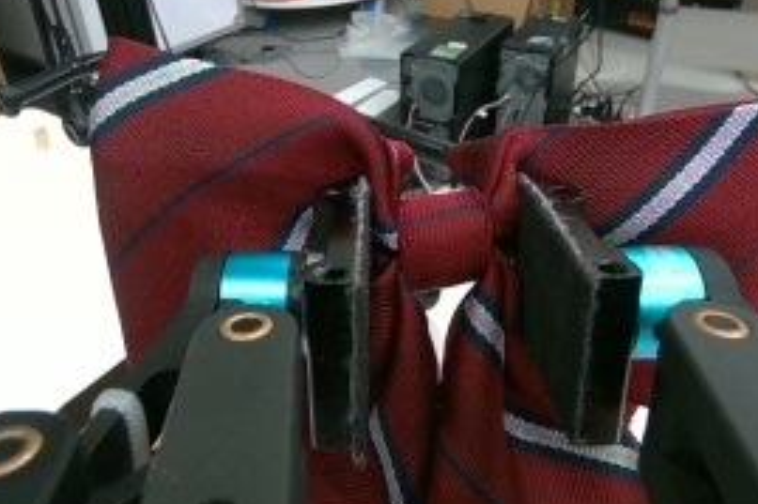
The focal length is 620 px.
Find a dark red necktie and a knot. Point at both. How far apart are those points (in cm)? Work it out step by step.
Dark red necktie: at (224, 142), depth ≈ 9.9 cm
Knot: at (443, 221), depth ≈ 9.9 cm
Difference in the image plane ≈ 3.8 cm
Depth difference = 9.9 − 9.9 = 0.0 cm
Straight-line distance = √(difference in the image plane² + depth difference²) = √(3.8² + 0.0²) = 3.8 cm
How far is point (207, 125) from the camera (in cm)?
9.8
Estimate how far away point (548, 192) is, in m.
0.094
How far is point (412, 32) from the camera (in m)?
2.600
